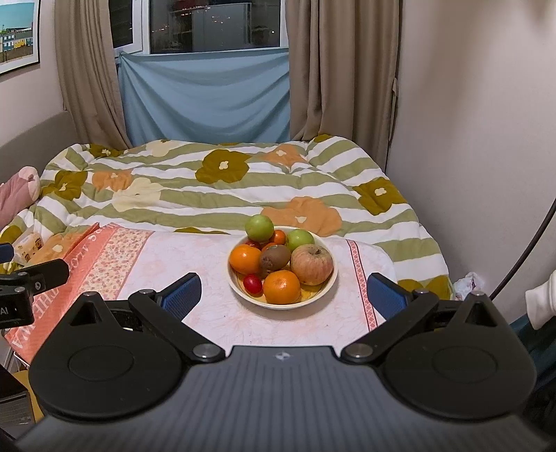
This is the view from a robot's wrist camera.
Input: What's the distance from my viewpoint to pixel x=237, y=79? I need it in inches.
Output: Maybe 56.0 in.
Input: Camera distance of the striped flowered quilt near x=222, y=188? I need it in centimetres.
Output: About 103.1 cm from the camera.
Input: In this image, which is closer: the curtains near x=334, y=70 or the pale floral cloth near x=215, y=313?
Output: The pale floral cloth sits closer.
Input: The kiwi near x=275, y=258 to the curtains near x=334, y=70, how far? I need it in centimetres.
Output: 115.6 cm
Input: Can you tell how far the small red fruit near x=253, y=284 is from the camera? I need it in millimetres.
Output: It's about 418 mm away.
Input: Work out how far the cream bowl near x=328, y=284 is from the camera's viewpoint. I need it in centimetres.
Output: About 40.6 cm.
